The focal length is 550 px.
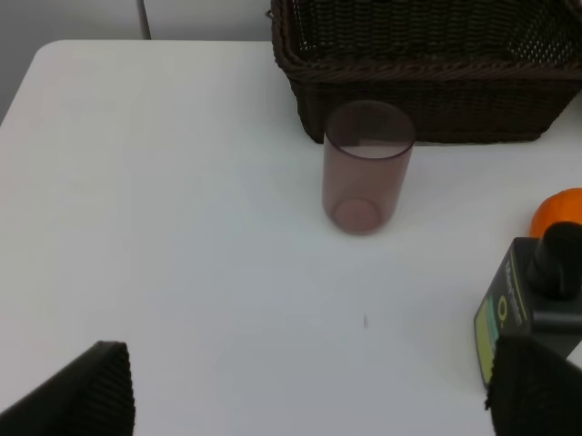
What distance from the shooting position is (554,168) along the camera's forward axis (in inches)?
20.88

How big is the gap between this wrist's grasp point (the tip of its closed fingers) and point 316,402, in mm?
271

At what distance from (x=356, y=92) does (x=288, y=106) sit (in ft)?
0.398

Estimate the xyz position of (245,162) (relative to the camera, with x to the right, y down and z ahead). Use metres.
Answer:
(-0.048, -0.057, 0.525)

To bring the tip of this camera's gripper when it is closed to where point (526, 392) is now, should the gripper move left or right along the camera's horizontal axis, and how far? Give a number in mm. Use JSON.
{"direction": "right", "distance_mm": 41}

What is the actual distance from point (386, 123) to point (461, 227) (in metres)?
0.122

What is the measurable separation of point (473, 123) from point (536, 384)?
45.2 cm

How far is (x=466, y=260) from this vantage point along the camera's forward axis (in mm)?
458

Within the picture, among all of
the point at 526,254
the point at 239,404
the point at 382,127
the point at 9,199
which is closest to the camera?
the point at 526,254

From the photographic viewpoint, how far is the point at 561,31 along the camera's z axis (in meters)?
0.545

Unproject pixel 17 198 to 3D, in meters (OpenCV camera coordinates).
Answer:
(-0.244, -0.020, 0.488)

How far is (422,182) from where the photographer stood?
51.4 cm

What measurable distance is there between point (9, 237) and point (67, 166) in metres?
0.088

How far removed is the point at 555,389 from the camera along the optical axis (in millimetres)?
97

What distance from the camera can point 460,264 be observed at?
1.490ft

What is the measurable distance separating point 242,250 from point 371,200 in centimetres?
11.5

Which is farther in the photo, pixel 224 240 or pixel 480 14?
pixel 480 14

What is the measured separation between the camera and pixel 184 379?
0.386 meters

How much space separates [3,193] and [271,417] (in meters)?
0.312

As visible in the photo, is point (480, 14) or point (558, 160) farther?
point (480, 14)

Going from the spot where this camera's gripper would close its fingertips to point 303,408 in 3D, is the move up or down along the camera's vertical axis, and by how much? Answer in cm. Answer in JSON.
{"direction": "down", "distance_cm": 9.6}

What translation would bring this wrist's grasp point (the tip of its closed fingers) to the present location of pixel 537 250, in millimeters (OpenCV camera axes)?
(131, -14, 185)

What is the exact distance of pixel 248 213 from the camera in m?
0.484

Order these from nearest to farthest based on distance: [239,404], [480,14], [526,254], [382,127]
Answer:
[526,254]
[239,404]
[382,127]
[480,14]

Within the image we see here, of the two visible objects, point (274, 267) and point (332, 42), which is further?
point (332, 42)

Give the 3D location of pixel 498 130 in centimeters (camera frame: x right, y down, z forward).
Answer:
(19.4, -8.7, 53.2)

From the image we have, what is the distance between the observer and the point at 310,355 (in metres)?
0.399
